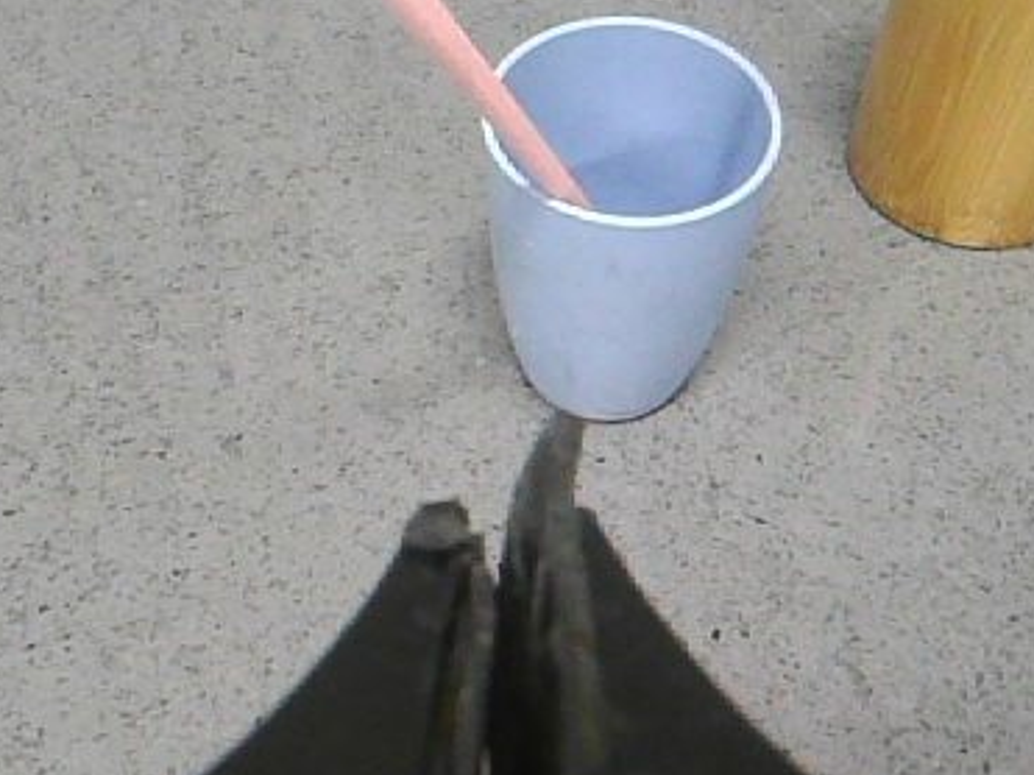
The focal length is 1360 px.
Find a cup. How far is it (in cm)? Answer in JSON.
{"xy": [628, 257], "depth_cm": 34.0}
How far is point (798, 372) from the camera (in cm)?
43.3
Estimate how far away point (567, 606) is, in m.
0.098
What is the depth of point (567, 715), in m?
0.085
